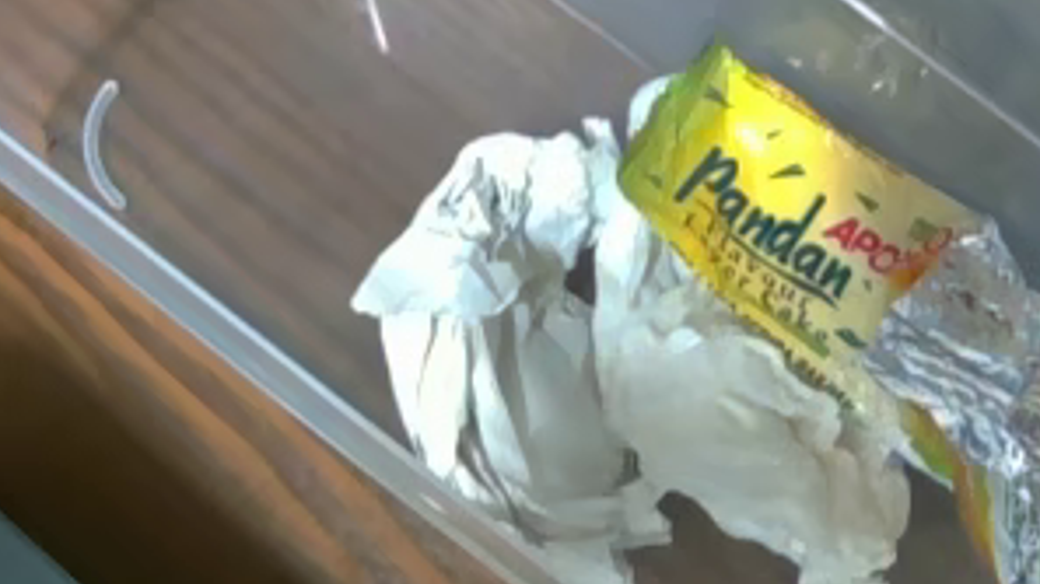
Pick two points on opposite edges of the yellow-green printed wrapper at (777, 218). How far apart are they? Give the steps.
Actual size ≈ 6.5 cm
Endpoints: (637, 124), (899, 300)
Size in pixels = √((899 − 637)² + (300 − 124)²) = 316 px
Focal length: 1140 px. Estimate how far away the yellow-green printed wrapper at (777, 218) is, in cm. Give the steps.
Depth = focal length × actual size ÷ size in pixels = 1140 × 6.5 ÷ 316 = 23.4 cm
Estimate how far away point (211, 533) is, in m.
0.252
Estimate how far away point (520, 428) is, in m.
0.231
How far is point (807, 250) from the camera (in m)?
0.239
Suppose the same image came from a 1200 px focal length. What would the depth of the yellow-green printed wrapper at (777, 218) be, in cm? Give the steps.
Depth = focal length × actual size ÷ size in pixels = 1200 × 6.5 ÷ 316 = 24.7 cm
